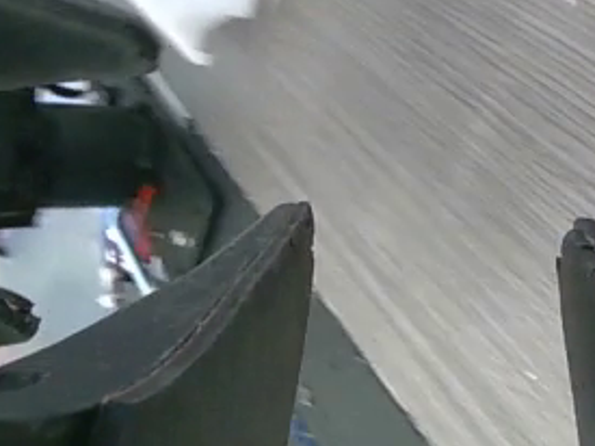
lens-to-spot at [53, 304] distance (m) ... 0.724
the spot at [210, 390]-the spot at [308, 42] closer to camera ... spot at [210, 390]
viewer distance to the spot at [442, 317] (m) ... 0.319
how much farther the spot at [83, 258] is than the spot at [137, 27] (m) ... 0.455
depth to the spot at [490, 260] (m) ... 0.295
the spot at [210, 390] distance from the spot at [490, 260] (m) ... 0.219
